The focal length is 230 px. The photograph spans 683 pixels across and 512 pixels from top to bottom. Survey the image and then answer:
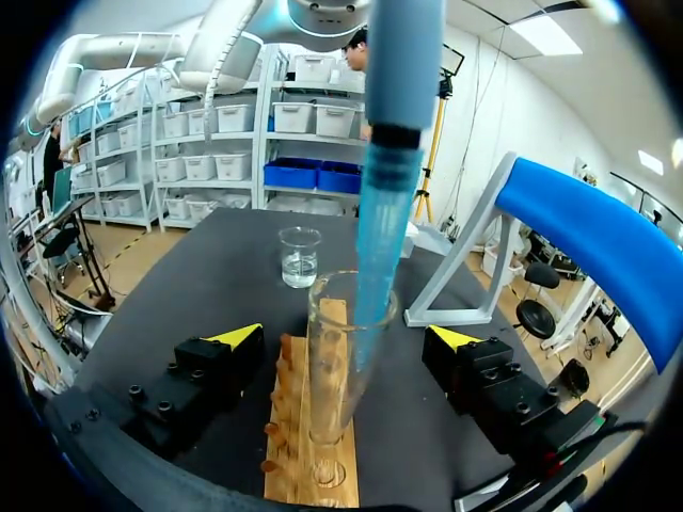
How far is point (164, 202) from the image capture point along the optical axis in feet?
5.928

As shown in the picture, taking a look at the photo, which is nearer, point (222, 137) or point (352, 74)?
point (352, 74)

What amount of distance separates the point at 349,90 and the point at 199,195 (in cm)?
170.5

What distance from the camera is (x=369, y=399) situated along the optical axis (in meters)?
0.208

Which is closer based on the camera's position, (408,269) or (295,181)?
(408,269)

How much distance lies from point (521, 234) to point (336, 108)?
2701 mm

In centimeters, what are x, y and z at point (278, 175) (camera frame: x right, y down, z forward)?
(-51.4, -55.8, 158.0)

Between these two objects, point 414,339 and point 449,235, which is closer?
point 414,339

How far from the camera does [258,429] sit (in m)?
0.157

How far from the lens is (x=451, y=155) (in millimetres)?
2088

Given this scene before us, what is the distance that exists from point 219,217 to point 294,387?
20.46 inches

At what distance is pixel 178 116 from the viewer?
4.281 ft

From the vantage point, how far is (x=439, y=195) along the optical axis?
2.314m

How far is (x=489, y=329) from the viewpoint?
31.4 cm

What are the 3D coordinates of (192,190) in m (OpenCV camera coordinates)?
(-1.618, -0.623, 1.914)

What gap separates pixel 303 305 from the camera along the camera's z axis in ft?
1.079

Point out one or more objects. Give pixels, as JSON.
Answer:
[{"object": "blue stand", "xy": [599, 235]}, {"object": "test tube", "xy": [345, 373]}]

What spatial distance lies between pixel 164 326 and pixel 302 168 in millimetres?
1915
